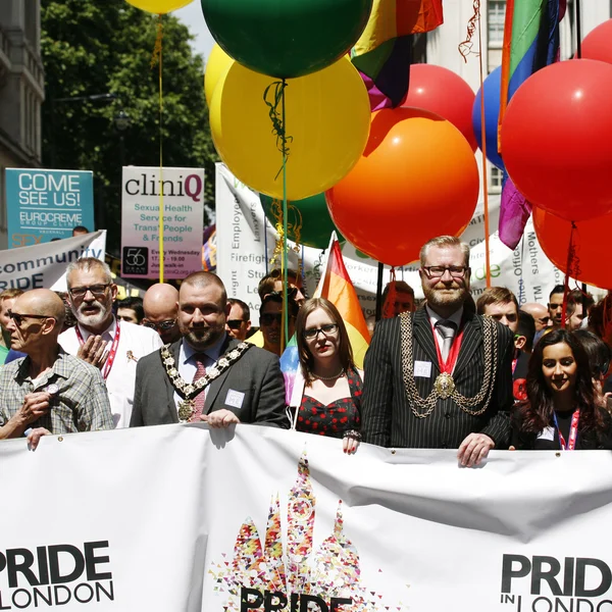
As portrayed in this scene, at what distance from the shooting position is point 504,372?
16.2 feet

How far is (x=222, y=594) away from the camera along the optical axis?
4832 mm

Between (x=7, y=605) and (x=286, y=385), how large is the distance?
1.89m

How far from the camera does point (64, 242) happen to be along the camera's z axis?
9.48 meters

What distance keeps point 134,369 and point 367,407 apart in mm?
1499

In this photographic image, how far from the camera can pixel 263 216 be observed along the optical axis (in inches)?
439

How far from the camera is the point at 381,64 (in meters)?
7.68

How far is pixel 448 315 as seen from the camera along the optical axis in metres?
5.02

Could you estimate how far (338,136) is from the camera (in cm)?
706

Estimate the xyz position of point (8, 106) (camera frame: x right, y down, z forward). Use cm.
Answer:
(-961, -644, 3831)

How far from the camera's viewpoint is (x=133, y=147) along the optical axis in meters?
38.7

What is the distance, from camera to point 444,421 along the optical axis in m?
4.87

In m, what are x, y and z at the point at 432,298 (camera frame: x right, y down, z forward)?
(0.53, -0.03, 5.00)

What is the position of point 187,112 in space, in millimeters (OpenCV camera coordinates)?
(-4039, -6570, 40312)

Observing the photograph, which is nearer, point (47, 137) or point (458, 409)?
point (458, 409)

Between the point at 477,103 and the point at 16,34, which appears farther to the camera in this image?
the point at 16,34

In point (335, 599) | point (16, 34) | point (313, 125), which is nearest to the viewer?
point (335, 599)

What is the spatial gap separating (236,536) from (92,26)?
37.9m

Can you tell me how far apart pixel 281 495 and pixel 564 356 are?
4.47ft

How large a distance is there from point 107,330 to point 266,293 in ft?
4.96

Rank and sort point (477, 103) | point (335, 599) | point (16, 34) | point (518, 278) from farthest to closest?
point (16, 34) > point (518, 278) > point (477, 103) > point (335, 599)

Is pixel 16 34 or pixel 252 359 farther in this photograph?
pixel 16 34

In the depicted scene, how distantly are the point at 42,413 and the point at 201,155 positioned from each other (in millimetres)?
36017
